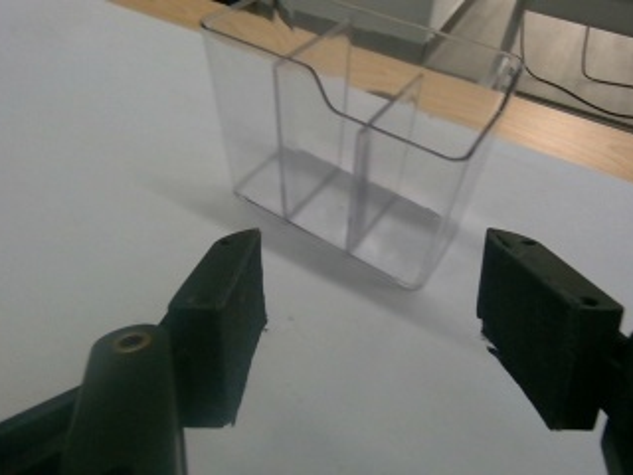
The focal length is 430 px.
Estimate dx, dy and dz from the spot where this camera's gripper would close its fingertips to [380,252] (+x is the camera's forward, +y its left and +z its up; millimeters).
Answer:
(102, -19, -1)

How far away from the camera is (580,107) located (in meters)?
1.486

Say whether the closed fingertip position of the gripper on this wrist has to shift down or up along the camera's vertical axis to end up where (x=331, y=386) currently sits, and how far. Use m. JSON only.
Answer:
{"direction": "down", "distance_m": 0.059}

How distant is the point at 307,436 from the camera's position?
17.4 centimetres

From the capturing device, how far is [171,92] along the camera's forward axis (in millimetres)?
331

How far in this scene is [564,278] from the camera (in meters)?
0.075

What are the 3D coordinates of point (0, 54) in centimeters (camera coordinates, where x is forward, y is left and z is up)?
(36.4, 26.1, 15.2)

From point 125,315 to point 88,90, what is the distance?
21.2 centimetres

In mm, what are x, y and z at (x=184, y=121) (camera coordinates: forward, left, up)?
(307, 92, 82)

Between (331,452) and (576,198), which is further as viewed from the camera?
(576,198)

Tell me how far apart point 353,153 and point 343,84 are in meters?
0.078

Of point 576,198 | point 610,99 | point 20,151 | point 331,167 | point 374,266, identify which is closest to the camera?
point 331,167

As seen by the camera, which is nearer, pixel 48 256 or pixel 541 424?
pixel 541 424

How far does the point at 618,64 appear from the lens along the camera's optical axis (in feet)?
5.486

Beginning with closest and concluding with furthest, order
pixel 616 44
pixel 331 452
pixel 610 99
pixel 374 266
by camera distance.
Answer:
1. pixel 331 452
2. pixel 374 266
3. pixel 610 99
4. pixel 616 44

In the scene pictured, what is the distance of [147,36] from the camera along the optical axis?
387 millimetres

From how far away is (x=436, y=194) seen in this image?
168mm

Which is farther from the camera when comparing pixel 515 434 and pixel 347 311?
pixel 347 311

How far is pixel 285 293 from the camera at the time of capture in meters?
0.217

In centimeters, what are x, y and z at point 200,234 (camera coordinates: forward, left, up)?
(24.1, 6.4, 0.2)

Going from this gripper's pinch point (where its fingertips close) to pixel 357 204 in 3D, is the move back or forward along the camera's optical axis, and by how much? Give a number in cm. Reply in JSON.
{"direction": "forward", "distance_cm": 8.6}

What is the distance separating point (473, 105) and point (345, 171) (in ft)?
0.237

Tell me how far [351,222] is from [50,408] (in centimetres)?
15.9

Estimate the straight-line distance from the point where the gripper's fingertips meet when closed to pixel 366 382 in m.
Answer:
0.096

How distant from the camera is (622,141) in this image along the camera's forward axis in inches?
13.04

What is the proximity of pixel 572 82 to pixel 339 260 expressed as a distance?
177.5 centimetres

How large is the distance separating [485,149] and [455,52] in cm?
5.1
